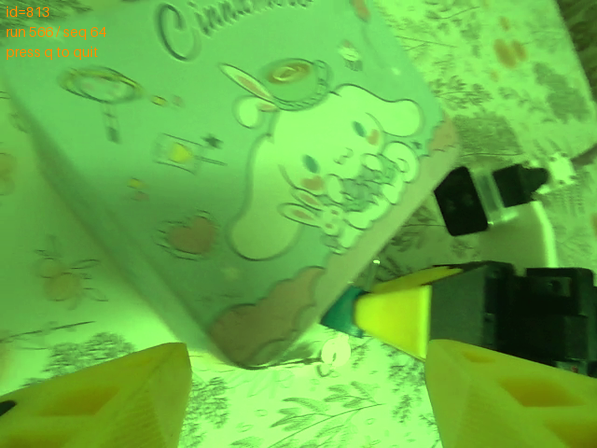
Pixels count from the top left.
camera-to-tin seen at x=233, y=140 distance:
130 mm
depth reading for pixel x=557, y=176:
196 mm
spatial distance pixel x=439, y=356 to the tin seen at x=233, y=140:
95 mm
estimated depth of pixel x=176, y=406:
85 mm
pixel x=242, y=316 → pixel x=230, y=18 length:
115 mm
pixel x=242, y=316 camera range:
114 mm
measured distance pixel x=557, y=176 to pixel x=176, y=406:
214 mm
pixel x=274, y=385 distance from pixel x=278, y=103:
142 mm
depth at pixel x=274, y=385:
192 mm
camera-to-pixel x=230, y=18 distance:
144 mm
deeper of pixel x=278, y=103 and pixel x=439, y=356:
pixel x=278, y=103
